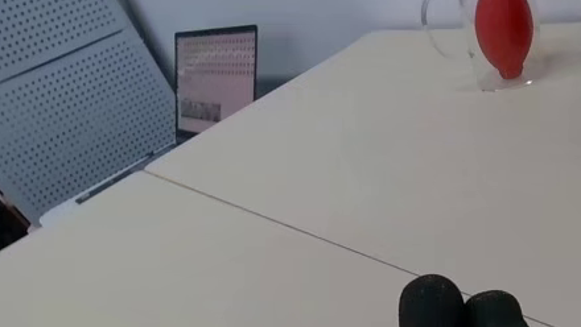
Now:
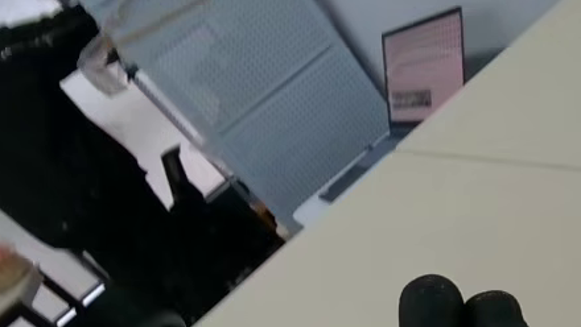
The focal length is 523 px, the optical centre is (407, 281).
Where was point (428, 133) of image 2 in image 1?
[184, 157]
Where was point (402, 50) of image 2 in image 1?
[194, 56]
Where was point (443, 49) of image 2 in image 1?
[236, 64]
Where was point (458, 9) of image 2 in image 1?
[254, 29]
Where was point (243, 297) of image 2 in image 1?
out of view
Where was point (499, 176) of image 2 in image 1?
[232, 223]
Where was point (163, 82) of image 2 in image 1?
out of view
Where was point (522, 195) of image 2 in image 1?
[245, 252]
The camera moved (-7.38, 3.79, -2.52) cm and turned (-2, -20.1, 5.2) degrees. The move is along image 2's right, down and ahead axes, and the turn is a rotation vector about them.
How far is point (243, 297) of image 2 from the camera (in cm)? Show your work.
In image 1: out of view, so can't triangulate
Depth by eye ≈ 58.2 cm
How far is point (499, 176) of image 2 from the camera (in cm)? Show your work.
In image 1: (232, 223)
Lens distortion: small
Without the rotation = (232, 223) rotated by (2, 20.1, -5.2) degrees = (416, 215)
Shift in x = 416 - 499 = -83 px
Pixels from centre = 416 - 407 = 9 px
Depth = (focal length · move right - pixels from centre · move ahead) / shift = (523 · (-7.38) - 9 · (-2.52)) / (-83) = (-3859.74 - (-22.68)) / (-83) = -3837.06 / (-83) = 46.2 cm
